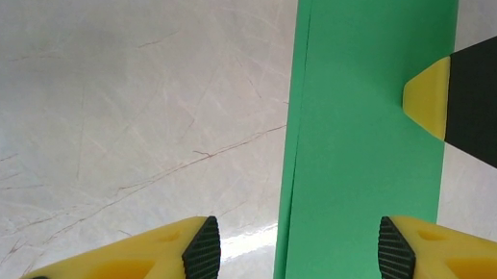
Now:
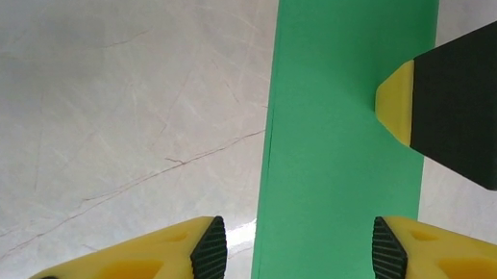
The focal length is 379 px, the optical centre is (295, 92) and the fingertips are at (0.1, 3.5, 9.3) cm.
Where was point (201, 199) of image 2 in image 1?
[226, 190]
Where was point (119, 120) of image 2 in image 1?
[152, 114]
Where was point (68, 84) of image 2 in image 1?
[106, 80]
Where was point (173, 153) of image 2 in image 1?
[200, 146]
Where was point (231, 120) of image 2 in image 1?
[254, 115]
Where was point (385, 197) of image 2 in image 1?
[411, 191]
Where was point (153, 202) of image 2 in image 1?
[182, 192]
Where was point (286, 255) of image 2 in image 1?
[308, 246]
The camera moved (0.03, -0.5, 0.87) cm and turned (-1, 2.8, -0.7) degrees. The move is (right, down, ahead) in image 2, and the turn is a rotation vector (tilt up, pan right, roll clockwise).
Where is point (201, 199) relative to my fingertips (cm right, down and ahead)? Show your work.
Match in image 1: (226, 190)
Lens distortion: small
Without the rotation = (226, 190) rotated by (1, -2.8, 0.7) degrees = (206, 183)
Parallax in y = 183 - 199 = -16 px
Pixels from centre = 183 - 92 = 91 px
Depth = (focal length × move down - pixels from centre × move ahead) / parallax = (379 × (-0.5) - 91 × 0.87) / (-16) = (-189.5 - 79.17) / (-16) = -268.67 / (-16) = 16.8 cm
Right of the camera = (x - centre x) × depth / focal length = (201 - 295) × 16.8 / 379 = -4.2 cm
Down from the camera = (y - centre y) × depth / focal length = (199 - 92) × 16.8 / 379 = 4.7 cm
From the fingertips = (right, down, depth) - fingertips = (-4.2, 4.7, 16.8) - (0.1, 3.5, 9.3) = (-4.3, 1.2, 7.5) cm
Would closing now pinch that exact spot? no
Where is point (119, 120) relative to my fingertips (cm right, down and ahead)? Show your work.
Match in image 1: (152, 114)
Lens distortion: small, but there's too little parallax to triangulate reliably
Estimated depth ≈ 14.2 cm
Right of the camera = (x - centre x) × depth / focal length = (119 - 295) × 14.2 / 379 = -6.6 cm
Down from the camera = (y - centre y) × depth / focal length = (120 - 92) × 14.2 / 379 = 1.0 cm
From the fingertips = (right, down, depth) - fingertips = (-6.6, 1.0, 14.2) - (0.1, 3.5, 9.3) = (-6.7, -2.5, 4.9) cm
Would closing now pinch that exact spot? no
